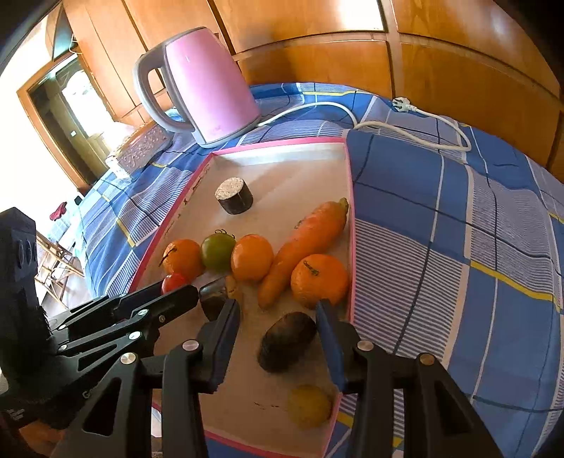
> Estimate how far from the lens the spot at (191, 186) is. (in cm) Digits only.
24.7
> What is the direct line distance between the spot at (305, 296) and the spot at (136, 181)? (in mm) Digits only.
490
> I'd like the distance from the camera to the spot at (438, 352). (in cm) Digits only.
10.5
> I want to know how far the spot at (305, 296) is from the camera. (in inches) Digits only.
5.2
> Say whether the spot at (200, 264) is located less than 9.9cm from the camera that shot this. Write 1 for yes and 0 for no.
0
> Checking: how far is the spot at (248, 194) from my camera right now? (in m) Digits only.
0.223
